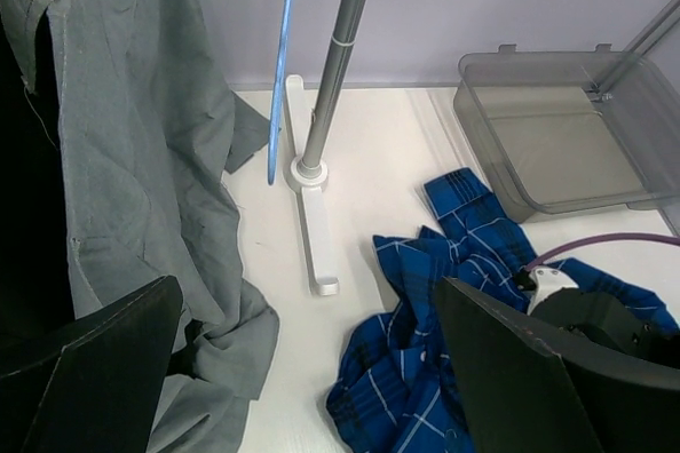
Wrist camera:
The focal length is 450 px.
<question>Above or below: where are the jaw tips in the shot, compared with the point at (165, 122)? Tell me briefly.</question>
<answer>In the shot, the jaw tips are below the point at (165, 122).</answer>
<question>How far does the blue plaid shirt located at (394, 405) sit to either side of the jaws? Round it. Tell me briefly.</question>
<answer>From here, 9 centimetres to the right.</answer>
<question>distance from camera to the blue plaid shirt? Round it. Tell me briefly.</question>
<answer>I'd say 51 centimetres.</answer>
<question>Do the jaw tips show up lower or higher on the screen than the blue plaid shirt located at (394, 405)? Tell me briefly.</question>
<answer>In the picture, the jaw tips appear higher than the blue plaid shirt located at (394, 405).</answer>
